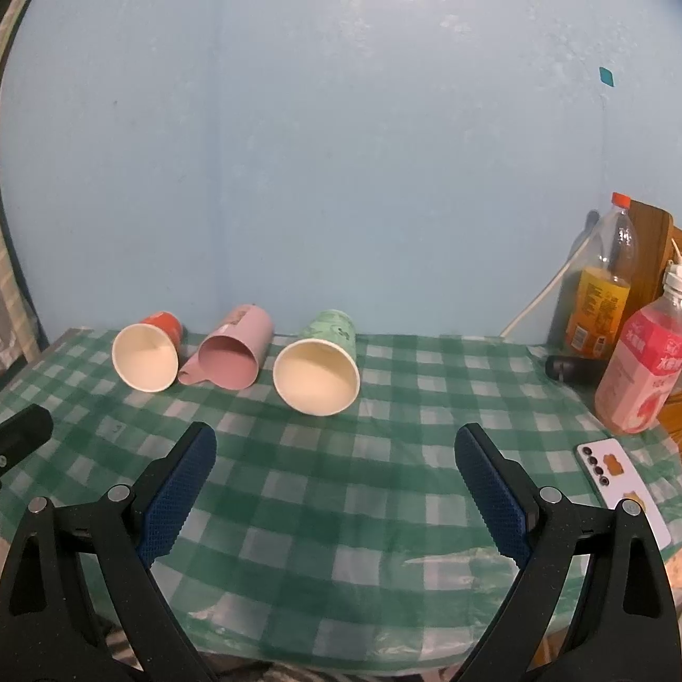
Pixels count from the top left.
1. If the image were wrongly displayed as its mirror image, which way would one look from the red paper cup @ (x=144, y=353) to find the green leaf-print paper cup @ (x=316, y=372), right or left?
Left
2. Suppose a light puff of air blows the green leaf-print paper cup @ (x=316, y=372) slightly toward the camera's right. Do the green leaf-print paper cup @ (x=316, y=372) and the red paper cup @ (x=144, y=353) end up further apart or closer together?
Further apart
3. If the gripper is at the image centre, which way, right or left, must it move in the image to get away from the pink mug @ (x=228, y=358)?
Right
